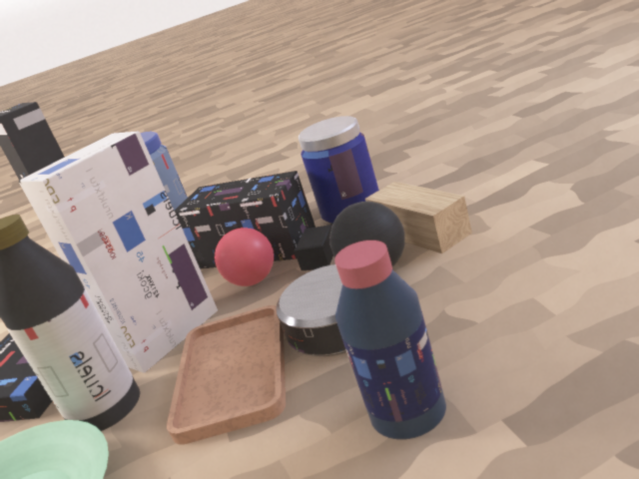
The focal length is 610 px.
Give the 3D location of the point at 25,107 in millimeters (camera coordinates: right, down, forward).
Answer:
(-298, -134, 621)

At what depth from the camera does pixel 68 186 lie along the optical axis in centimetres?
45.6

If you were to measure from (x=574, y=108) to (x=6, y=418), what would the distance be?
709mm

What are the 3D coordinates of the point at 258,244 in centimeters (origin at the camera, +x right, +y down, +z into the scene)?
(-5.8, 0.5, 57.6)

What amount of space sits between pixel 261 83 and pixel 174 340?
1107 millimetres

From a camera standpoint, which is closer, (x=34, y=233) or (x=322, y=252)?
(x=322, y=252)

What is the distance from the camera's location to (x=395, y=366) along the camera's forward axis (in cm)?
34.6

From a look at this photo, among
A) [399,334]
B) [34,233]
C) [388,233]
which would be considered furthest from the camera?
[34,233]

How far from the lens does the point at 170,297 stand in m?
0.534

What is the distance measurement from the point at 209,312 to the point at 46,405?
0.155 metres

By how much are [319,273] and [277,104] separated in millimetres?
832

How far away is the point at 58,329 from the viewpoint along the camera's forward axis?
0.429 metres

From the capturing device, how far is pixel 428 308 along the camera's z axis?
48.2 cm

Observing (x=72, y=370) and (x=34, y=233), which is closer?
(x=72, y=370)

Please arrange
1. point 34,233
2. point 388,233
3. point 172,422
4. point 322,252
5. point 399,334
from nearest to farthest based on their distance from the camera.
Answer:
1. point 399,334
2. point 172,422
3. point 388,233
4. point 322,252
5. point 34,233

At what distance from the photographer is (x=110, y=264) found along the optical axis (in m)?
0.487

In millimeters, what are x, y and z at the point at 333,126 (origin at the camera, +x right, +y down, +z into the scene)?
(15, -118, 639)

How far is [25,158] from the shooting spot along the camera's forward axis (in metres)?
0.627

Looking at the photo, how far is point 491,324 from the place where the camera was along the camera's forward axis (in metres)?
0.442

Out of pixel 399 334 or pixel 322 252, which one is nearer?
pixel 399 334

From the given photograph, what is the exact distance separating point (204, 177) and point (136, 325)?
0.493m

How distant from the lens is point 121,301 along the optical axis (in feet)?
1.630

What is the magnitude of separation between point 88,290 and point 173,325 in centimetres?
8.0
